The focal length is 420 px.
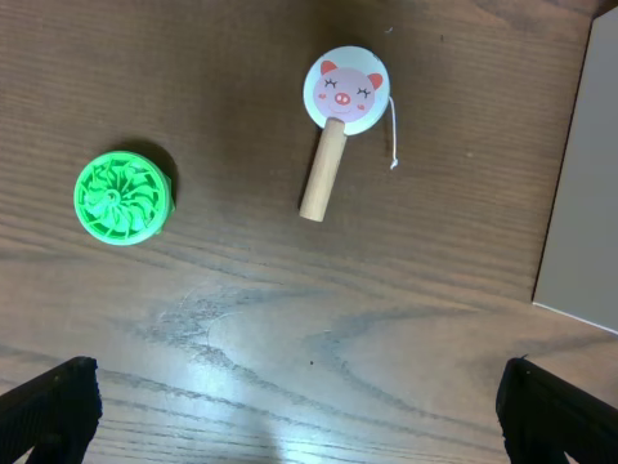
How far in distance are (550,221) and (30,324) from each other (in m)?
0.333

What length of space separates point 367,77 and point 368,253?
4.10 inches

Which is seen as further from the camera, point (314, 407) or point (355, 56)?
point (314, 407)

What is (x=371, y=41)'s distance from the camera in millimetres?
258

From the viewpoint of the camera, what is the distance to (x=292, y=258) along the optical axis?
0.855ft

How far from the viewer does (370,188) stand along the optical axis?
0.863ft

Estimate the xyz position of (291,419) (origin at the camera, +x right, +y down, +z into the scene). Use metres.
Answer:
(-0.011, 0.120, 0.266)

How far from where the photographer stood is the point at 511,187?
27.2cm

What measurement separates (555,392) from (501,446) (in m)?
0.248

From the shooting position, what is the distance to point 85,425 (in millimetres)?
88

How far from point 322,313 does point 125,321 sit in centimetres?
12.2

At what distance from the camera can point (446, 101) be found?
26.5cm

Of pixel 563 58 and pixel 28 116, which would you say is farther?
pixel 563 58

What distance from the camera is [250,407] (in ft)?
0.862

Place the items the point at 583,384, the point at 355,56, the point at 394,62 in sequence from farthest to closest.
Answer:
1. the point at 583,384
2. the point at 394,62
3. the point at 355,56

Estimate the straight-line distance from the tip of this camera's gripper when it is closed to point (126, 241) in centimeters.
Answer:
16.6

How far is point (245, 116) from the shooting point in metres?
0.253

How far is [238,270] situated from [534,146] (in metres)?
0.204

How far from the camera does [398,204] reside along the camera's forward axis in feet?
0.871

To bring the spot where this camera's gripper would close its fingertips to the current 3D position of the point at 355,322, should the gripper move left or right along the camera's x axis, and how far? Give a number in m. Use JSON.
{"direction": "right", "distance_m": 0.034}

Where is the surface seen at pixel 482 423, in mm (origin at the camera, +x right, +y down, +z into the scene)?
(114, 127, 279)

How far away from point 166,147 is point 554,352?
0.927 feet

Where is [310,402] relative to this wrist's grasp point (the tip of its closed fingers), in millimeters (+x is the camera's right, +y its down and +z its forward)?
(6, 75, 171)

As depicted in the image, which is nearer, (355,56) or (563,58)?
(355,56)

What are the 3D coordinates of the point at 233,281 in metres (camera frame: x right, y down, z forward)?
(-0.047, 0.031, 0.258)

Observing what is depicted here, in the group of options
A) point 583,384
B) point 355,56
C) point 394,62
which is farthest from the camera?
point 583,384

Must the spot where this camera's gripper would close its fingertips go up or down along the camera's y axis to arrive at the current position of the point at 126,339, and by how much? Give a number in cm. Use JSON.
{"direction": "down", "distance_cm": 3.2}
